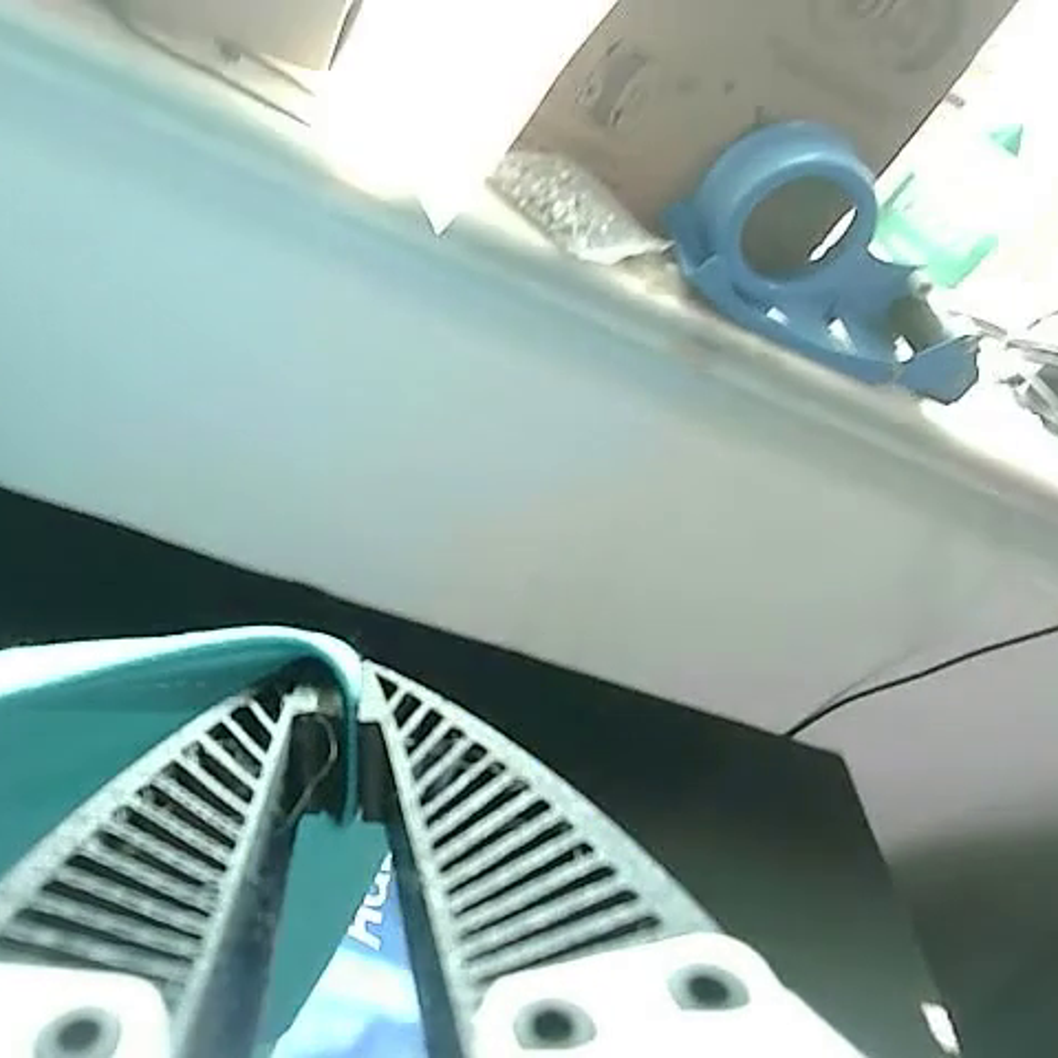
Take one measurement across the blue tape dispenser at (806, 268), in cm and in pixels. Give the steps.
Real size ~ 15.1 cm
Edges: (730, 147), (878, 383)
Apparent size = sqrt((878 - 730)**2 + (383 - 147)**2) = 279 px
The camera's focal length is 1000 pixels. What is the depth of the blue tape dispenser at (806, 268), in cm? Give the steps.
Distance = focal length * real size / apparent size = 1000 * 15.1 / 279 = 54.1 cm
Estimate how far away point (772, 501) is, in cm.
59.6
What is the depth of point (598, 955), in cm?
8.3
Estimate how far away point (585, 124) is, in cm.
52.4
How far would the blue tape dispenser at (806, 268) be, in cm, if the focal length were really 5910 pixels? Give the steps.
Distance = focal length * real size / apparent size = 5910 * 15.1 / 279 = 319.9 cm
